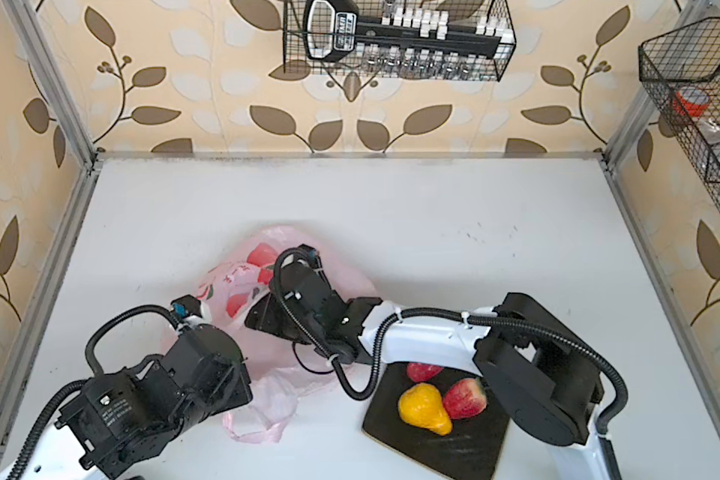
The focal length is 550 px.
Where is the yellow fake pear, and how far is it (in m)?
(420, 405), 0.814 m
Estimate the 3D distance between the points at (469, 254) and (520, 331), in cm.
51.8
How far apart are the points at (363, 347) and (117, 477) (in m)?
0.303
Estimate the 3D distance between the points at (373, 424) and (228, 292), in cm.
30.0
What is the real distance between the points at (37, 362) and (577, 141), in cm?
117.9
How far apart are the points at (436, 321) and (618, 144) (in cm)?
85.0
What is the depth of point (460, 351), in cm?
55.6
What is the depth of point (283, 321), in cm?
80.8
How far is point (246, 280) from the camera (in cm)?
86.3
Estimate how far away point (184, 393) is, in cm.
53.8
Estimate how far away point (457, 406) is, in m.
0.837
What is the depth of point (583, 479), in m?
0.589
